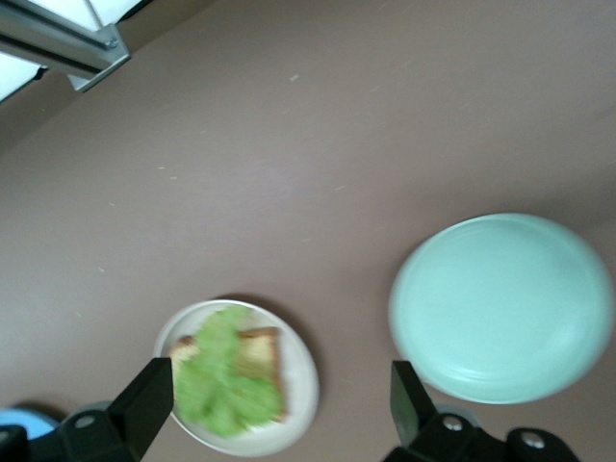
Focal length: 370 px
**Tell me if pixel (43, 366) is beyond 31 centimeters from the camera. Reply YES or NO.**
YES.

